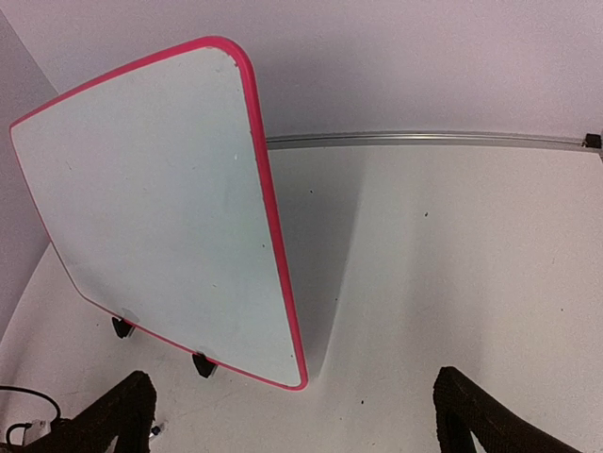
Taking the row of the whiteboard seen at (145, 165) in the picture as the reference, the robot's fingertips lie below it.
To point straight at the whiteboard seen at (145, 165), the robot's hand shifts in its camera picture up.
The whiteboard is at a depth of 21.6 cm.
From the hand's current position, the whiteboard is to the left.
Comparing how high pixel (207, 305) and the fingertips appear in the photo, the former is higher.
